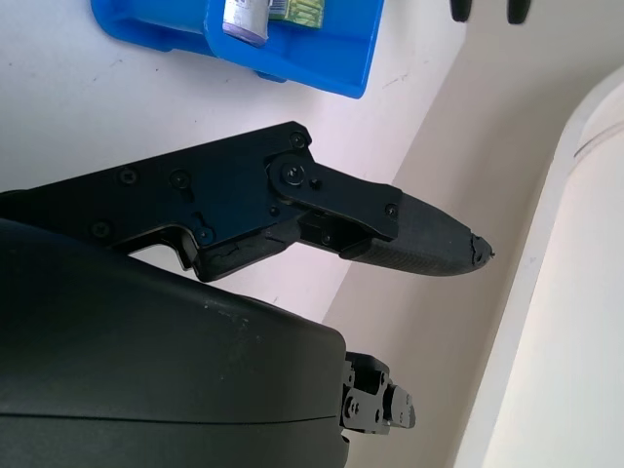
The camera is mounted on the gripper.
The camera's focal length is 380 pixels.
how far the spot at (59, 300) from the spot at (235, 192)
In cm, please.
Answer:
4.1
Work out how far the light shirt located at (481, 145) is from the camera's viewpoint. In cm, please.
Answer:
No light shirt in this image
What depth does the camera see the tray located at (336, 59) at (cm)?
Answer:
27.2
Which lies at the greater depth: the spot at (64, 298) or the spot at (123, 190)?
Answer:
spot at (123, 190)
